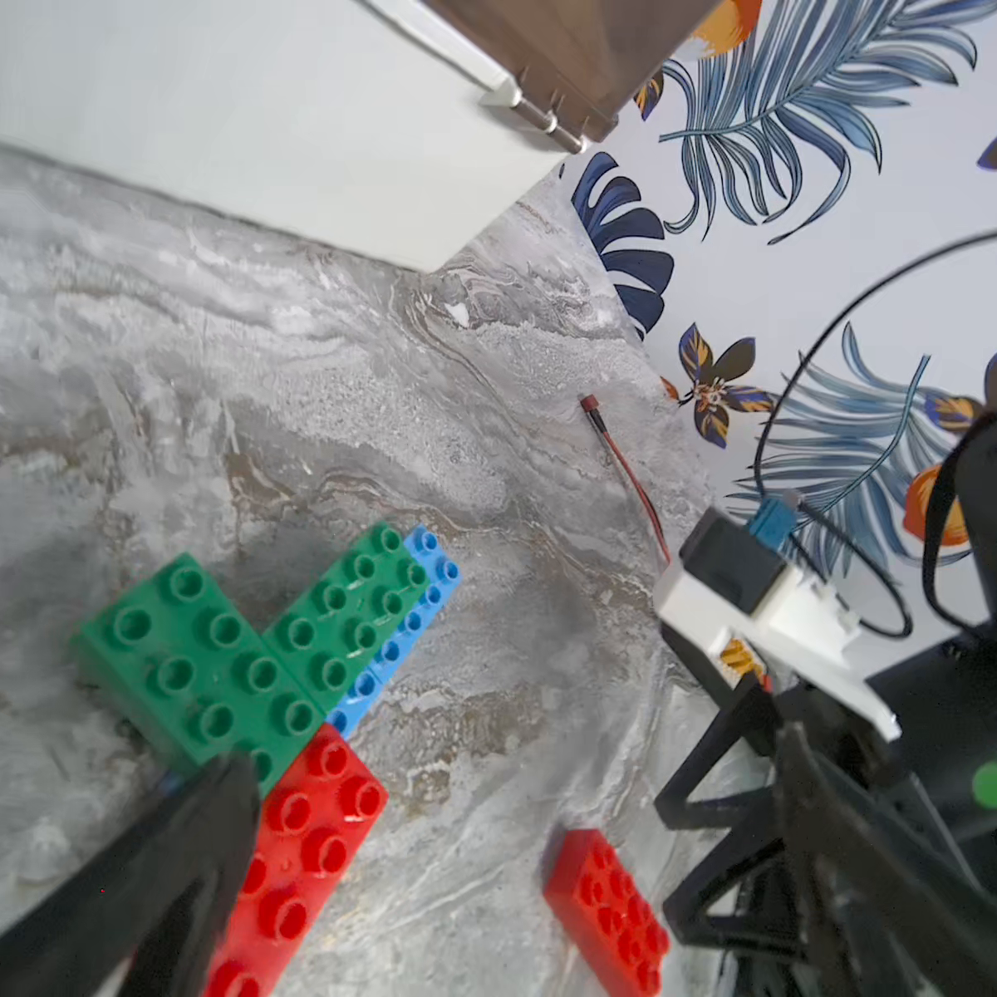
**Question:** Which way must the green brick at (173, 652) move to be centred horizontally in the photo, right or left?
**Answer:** Right

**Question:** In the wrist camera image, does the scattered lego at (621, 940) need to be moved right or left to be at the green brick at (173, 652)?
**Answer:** Left

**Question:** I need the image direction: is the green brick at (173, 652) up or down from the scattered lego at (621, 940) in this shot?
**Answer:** Up

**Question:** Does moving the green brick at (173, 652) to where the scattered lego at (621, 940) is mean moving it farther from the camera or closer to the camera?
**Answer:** Farther

